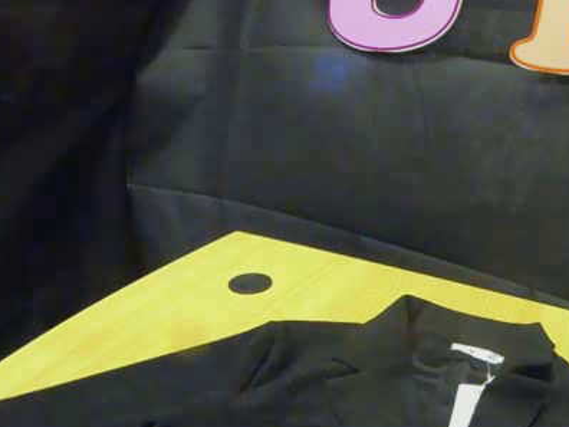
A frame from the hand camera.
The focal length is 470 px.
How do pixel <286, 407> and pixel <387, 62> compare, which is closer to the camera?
pixel <286, 407>
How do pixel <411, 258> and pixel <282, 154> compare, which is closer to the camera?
pixel <411, 258>
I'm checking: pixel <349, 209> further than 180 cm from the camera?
No
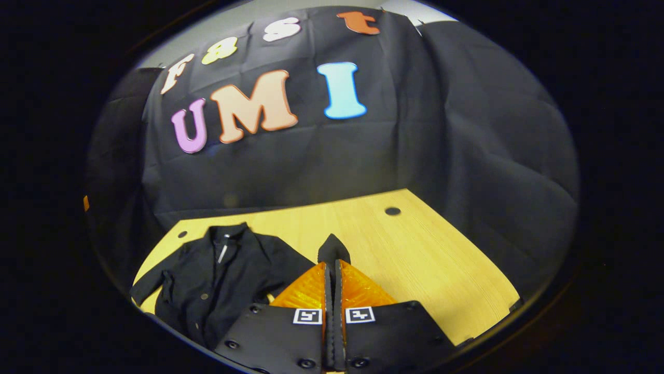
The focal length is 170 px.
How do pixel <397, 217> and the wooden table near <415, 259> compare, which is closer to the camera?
wooden table near <415, 259>
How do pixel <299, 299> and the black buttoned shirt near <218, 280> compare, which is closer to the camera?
pixel <299, 299>
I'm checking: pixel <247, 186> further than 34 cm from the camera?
Yes
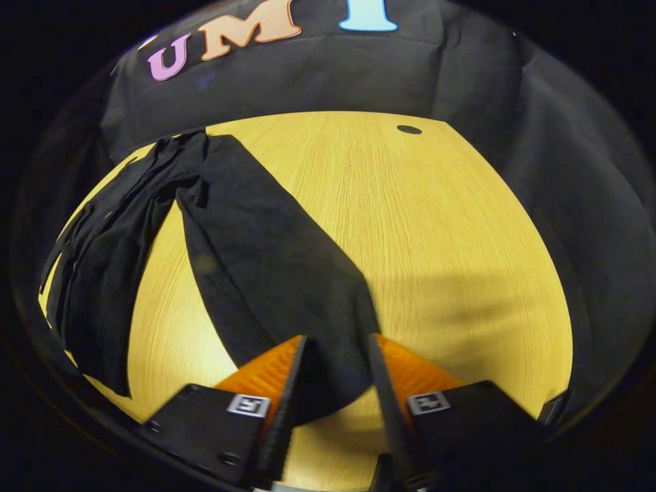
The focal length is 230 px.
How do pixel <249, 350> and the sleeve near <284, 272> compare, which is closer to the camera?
pixel <249, 350>
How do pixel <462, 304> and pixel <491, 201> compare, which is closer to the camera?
pixel <462, 304>
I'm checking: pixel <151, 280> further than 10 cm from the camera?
Yes
